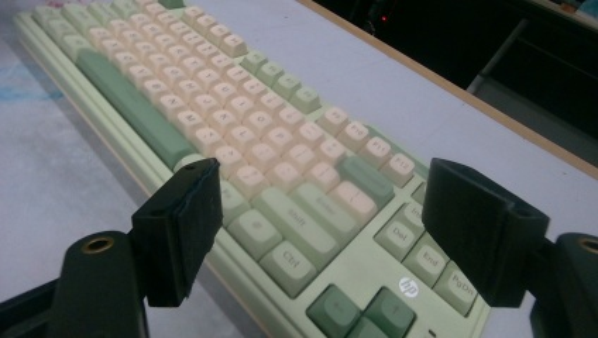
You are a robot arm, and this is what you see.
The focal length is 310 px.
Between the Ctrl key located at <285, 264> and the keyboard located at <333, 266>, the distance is 26 millimeters.
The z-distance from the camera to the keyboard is 151 millimeters.
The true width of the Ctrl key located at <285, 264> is 22 millimeters.
